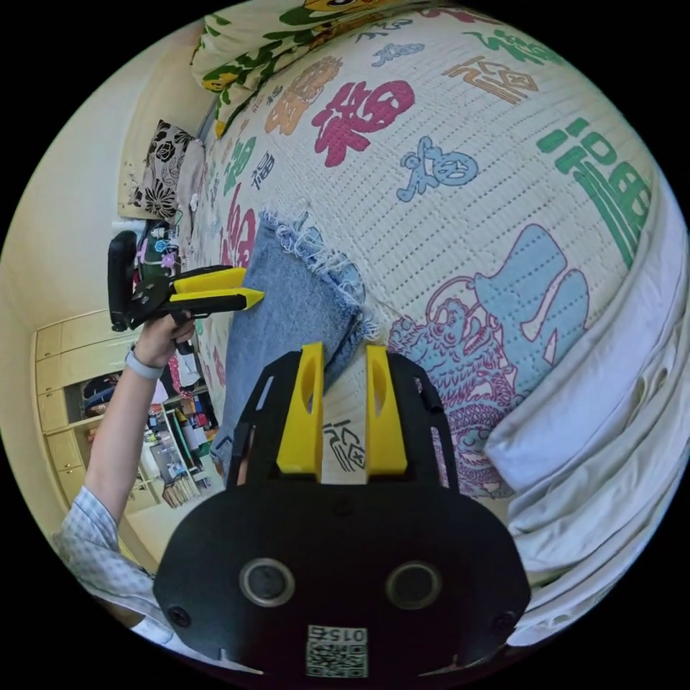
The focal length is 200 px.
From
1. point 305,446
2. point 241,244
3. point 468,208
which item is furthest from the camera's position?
point 241,244

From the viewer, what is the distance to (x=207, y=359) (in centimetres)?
70.4

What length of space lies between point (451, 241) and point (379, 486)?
0.433 feet

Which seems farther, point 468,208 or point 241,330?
point 241,330

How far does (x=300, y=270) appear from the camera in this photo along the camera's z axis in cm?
19.8

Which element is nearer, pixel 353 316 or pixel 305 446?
pixel 305 446

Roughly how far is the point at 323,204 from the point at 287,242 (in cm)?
6.2

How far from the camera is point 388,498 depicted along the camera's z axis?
46 mm

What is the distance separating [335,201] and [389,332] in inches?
5.10

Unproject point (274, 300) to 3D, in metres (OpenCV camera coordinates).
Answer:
(-0.087, -0.061, 0.236)

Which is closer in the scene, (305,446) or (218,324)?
(305,446)

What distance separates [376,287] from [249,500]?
0.477ft

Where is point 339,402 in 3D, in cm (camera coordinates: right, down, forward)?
(-0.5, 5.3, 19.9)

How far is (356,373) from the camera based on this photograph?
0.177 meters

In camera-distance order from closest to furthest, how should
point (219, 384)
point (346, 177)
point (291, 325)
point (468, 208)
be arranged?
point (468, 208), point (346, 177), point (291, 325), point (219, 384)

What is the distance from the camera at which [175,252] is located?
1098 mm

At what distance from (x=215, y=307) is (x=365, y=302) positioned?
0.186 m

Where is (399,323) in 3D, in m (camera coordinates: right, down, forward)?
(0.039, -0.019, 0.140)

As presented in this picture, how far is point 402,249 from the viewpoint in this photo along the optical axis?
127 mm

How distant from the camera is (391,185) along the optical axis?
0.120 meters

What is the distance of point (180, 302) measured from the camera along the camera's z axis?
0.197 metres

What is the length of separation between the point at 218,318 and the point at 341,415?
42.6 centimetres

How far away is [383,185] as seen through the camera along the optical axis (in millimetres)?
124
